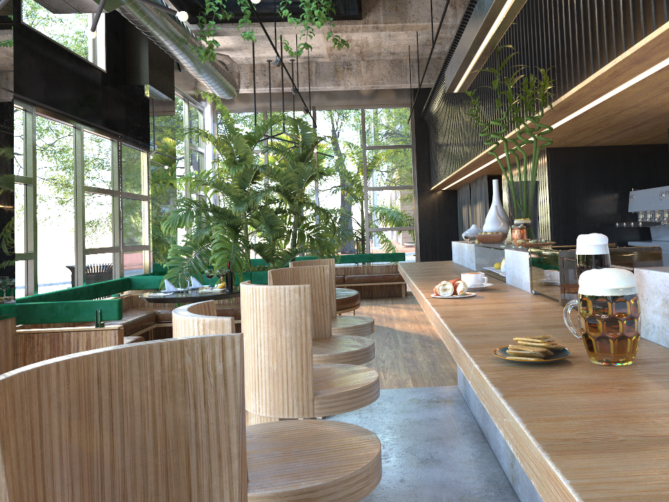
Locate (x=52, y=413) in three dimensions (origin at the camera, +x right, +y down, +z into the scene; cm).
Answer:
(-44, 25, 104)

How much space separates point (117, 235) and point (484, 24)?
20.3ft

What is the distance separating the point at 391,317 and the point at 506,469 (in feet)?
20.4

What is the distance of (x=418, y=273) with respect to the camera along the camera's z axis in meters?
3.52

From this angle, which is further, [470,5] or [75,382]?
[470,5]

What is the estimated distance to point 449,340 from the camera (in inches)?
60.7

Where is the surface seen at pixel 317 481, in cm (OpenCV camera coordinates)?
(-3, 55, 152)

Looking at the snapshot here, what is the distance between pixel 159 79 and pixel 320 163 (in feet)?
14.2

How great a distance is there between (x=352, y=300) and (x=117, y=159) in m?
3.45

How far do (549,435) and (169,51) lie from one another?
7.40 meters

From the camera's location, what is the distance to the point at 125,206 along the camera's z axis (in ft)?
26.4

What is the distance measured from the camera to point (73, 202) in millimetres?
6946

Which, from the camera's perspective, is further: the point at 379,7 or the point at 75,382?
the point at 379,7

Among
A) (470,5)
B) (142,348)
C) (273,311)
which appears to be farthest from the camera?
(470,5)

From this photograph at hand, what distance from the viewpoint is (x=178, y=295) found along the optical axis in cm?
612

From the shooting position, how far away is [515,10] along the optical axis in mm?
2718

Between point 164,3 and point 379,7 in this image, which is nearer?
point 164,3

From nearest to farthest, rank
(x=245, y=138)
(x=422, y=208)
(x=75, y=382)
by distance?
1. (x=75, y=382)
2. (x=245, y=138)
3. (x=422, y=208)

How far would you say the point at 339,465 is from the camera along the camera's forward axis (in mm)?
1617

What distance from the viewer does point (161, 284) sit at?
7.70 metres

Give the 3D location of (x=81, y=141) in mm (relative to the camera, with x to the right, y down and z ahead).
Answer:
(-2771, -1221, 7002)

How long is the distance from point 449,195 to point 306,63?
3.69 meters

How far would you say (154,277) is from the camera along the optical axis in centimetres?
792
